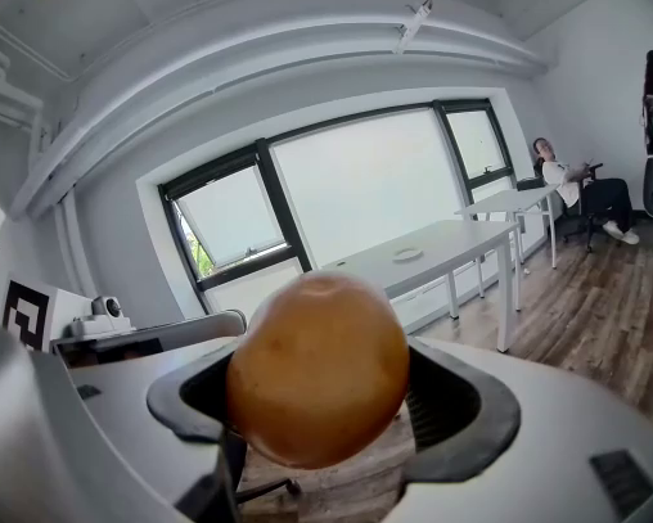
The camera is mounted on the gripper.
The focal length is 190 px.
Let me know the depth of the food at (318, 365).
Answer: 66mm
Let me know the depth of point (309, 73).
Answer: 937mm
How far back from the lens is point (176, 312)?
Answer: 1130mm
